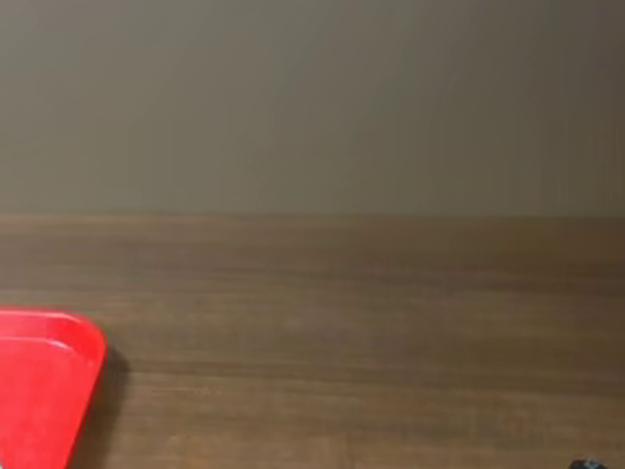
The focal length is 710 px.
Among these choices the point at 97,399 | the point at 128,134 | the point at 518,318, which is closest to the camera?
the point at 97,399

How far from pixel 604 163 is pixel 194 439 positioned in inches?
16.66

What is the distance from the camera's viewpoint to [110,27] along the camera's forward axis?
0.533 meters

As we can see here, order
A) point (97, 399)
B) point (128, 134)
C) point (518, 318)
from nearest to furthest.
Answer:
point (97, 399) → point (518, 318) → point (128, 134)

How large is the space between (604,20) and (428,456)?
370 mm

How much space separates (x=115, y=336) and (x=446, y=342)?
20.9 cm

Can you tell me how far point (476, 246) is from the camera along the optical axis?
589 millimetres

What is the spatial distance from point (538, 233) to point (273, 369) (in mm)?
294

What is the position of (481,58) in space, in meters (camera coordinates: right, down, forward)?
(0.127, -0.136, 0.569)

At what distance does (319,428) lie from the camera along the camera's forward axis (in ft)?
1.246

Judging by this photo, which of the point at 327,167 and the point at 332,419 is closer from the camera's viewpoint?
the point at 332,419

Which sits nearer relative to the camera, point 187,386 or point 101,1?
point 187,386

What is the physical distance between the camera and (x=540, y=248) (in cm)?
59.1

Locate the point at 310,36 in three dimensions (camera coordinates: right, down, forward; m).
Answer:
(-0.003, -0.152, 0.551)

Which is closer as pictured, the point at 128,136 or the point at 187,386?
the point at 187,386

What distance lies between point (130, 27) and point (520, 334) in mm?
357

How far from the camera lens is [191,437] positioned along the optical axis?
1.200ft

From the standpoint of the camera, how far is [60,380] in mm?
389

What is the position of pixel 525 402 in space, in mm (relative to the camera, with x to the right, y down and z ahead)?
(116, 93, 414)

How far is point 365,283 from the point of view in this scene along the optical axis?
0.523 metres

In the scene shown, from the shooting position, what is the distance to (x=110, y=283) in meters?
0.499

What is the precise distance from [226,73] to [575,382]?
0.328m

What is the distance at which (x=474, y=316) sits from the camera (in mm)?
492
